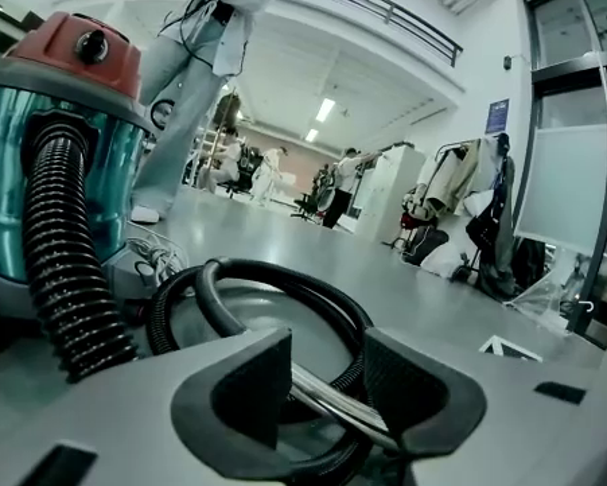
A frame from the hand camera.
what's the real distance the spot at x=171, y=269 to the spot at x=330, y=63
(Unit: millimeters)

3511

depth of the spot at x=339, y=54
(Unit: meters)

2.251

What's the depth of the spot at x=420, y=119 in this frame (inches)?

121.0

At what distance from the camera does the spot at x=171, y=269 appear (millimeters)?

477

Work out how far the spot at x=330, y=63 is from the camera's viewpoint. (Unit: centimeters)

247.3

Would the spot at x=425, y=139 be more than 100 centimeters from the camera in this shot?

yes

